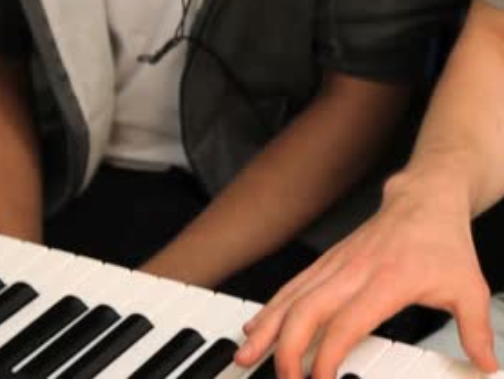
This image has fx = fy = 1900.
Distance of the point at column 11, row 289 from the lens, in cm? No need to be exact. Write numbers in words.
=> one hundred twenty-three centimetres
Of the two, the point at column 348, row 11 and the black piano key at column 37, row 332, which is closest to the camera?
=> the black piano key at column 37, row 332
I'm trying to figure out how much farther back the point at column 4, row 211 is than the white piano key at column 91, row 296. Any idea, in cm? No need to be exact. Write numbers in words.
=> thirty-one centimetres
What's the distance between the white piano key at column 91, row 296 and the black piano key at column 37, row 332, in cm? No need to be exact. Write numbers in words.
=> four centimetres
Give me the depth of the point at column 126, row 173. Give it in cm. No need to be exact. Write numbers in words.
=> one hundred sixty-three centimetres
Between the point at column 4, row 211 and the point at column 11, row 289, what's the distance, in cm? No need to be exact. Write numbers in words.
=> thirty-two centimetres
